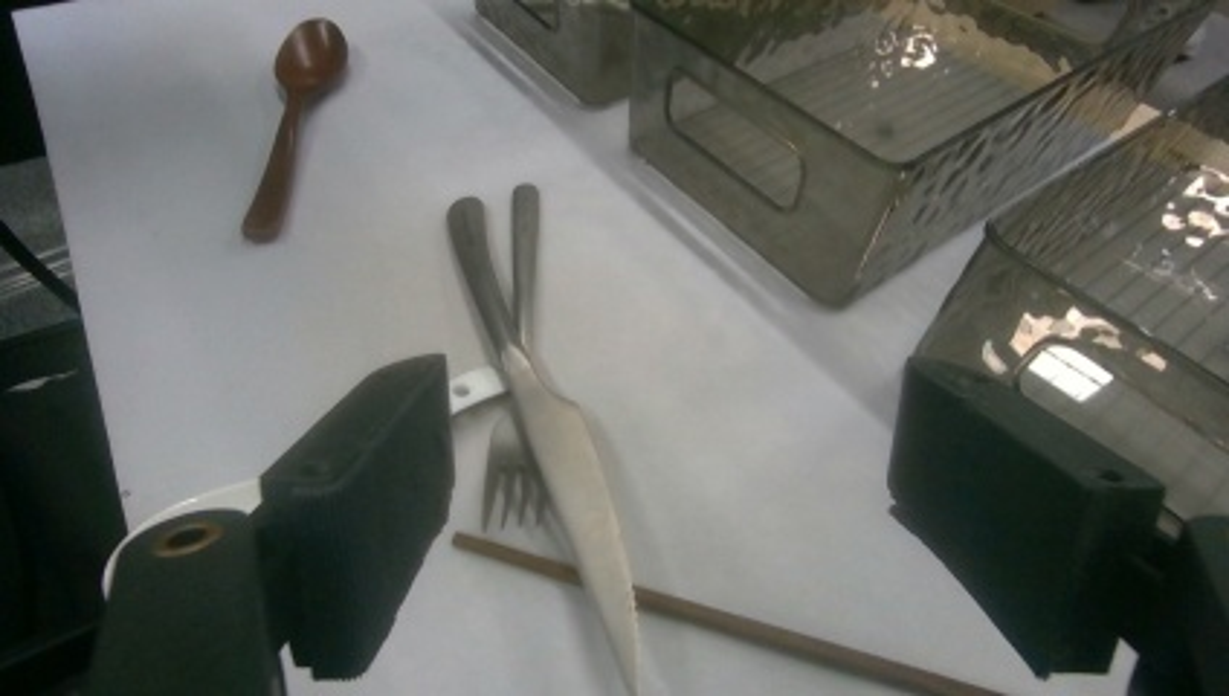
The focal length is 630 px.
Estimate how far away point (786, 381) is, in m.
0.251
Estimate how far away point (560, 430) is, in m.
0.218
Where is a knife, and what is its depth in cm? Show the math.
Position in the image: (557, 436)
Edge pixels: (532, 452), (586, 430)
Size in the image = sqrt((586 - 532)^2 + (452 - 430)^2) = 58 px
Physical size: about 2.0 cm
Distance from the camera = focal length * physical size / size in the image = 630 * 2.0 / 58 = 21.7 cm
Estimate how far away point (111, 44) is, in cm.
39.5
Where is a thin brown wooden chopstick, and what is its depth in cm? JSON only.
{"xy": [813, 648], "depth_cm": 19.0}
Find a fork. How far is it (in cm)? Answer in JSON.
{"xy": [514, 482], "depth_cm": 21.8}
